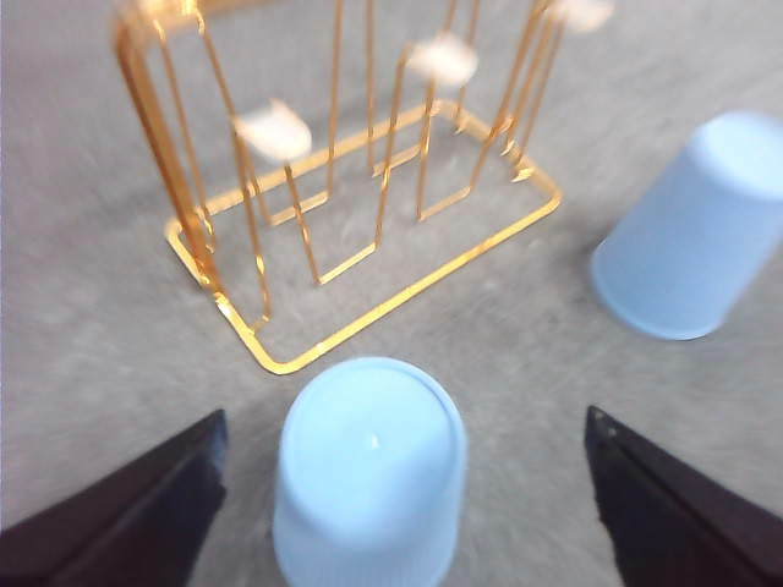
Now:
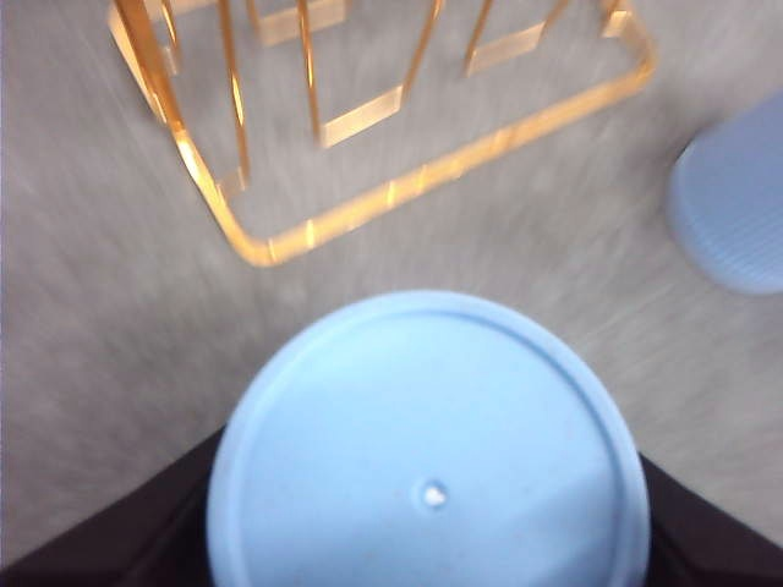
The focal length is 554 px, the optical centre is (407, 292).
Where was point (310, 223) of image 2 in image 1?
[319, 343]
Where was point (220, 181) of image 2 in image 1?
[252, 325]
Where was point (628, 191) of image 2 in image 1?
[558, 284]
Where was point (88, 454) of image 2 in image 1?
hidden
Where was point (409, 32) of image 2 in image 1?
[375, 207]
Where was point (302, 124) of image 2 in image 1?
[306, 277]
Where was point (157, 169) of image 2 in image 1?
[205, 323]
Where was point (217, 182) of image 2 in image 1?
[249, 327]
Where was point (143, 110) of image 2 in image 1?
[193, 287]
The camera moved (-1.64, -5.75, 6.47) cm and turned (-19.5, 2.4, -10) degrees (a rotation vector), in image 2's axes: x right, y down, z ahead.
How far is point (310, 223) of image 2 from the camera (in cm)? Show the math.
Match in image 1: (319, 343)
Lens distortion: small
Without the rotation = (319, 343) rotated by (19.5, -2.4, 10) degrees = (301, 133)
Shift in y = 133 - 223 = -90 px
Pixels from centre = 133 - 292 = -159 px
Depth = (focal length * move down - pixels from centre * move ahead) / shift = (554 * (-5.75) - (-159) * 6.47) / (-90) = (-3185.5 - (-1028.73)) / (-90) = -2156.77 / (-90) = 24.0 cm
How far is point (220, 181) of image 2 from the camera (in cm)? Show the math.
Match in image 1: (252, 325)
Lens distortion: small
Without the rotation = (252, 325) rotated by (19.5, -2.4, 10) degrees = (232, 100)
Shift in y = 100 - 181 = -81 px
Pixels from centre = 100 - 292 = -192 px
Depth = (focal length * move down - pixels from centre * move ahead) / shift = (554 * (-5.75) - (-192) * 6.47) / (-81) = (-3185.5 - (-1242.24)) / (-81) = -1943.26 / (-81) = 24.0 cm
